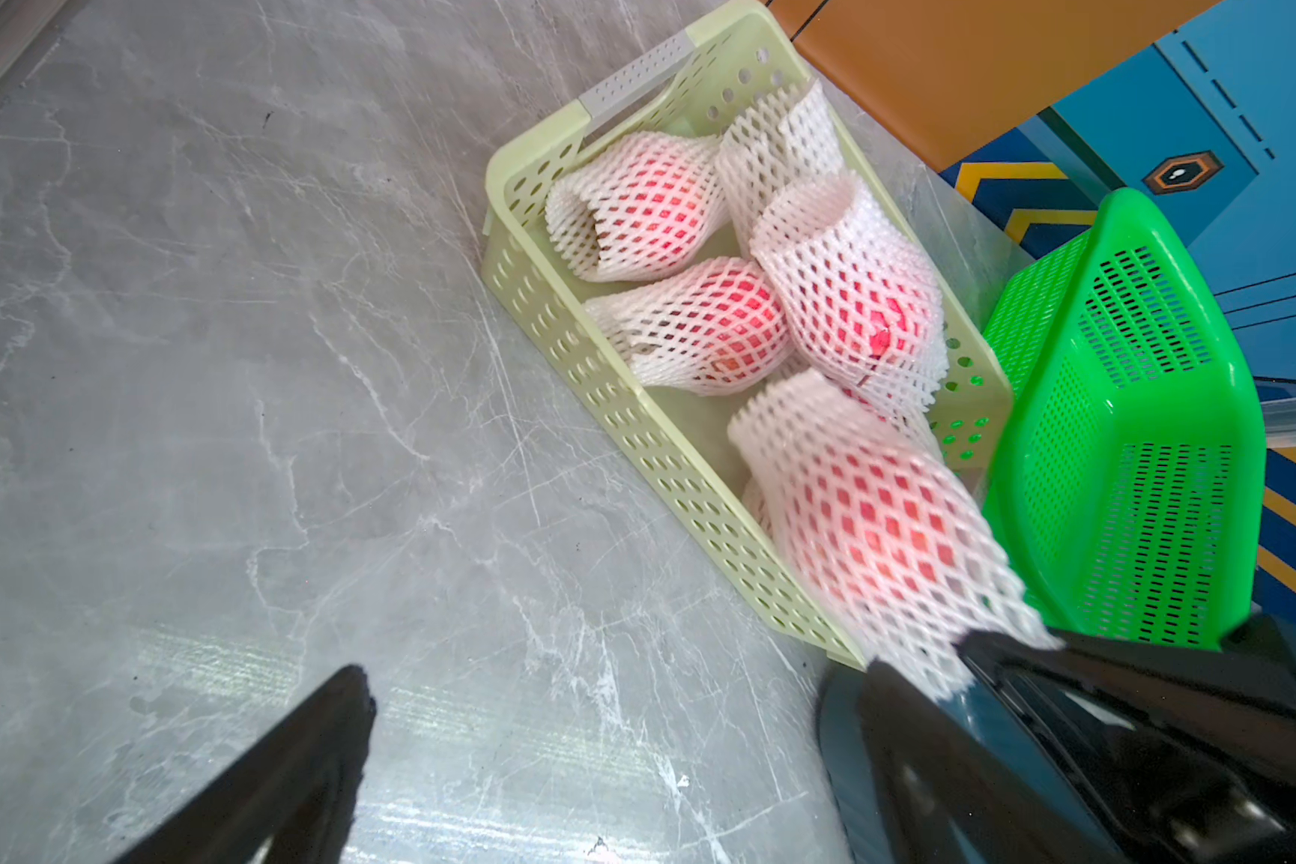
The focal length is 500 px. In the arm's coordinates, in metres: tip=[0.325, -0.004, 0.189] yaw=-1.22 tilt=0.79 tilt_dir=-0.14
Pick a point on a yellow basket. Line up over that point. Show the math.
Yellow basket: pixel (731, 56)
Spot straight below the gripper: (468, 588)
Error right in the image ≈ 0.126 m
Error up in the image ≈ 0.282 m
Image right, in the arm's axes = (cos(yaw), sin(yaw)) = (cos(-1.22), sin(-1.22)) = (0.344, -0.939)
Image up, in the arm's axes = (-sin(yaw), cos(yaw)) = (0.939, 0.344)
Move = error right × image right + error up × image up = 0.126 × (0.344, -0.939) + 0.282 × (0.939, 0.344) = (0.308, -0.021) m
Goal = tip + move = (0.325, -0.004) + (0.308, -0.021) = (0.633, -0.025) m
Length of the move = √(0.308² + (-0.021)²) = 0.309 m
Lined up before moving (within 0.02 m)? 0.309 ≥ 0.02, so no
